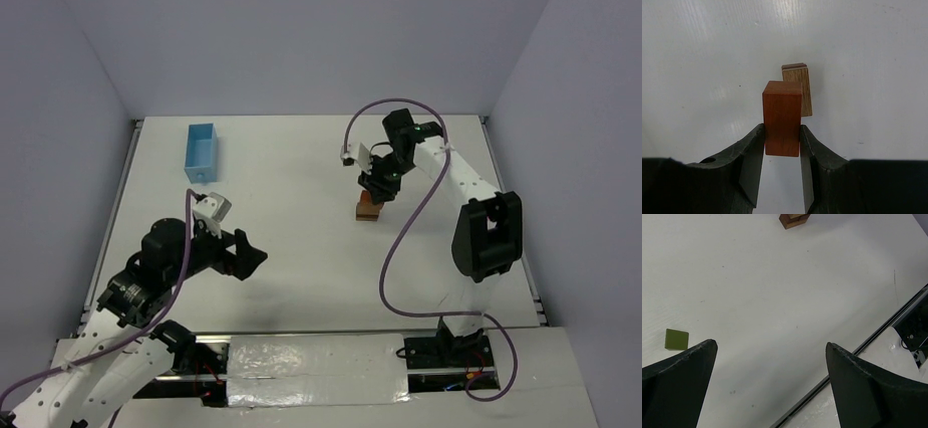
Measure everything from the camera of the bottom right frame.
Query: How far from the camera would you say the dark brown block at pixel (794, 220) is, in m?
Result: The dark brown block at pixel (794, 220) sits about 0.433 m away.
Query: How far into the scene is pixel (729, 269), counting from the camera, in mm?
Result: Estimated at 371 mm.
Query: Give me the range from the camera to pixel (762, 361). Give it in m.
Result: That's 0.351 m.
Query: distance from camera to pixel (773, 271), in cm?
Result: Approximately 40.3 cm.
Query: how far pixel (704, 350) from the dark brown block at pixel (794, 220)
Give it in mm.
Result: ~391 mm
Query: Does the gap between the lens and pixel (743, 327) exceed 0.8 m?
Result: No
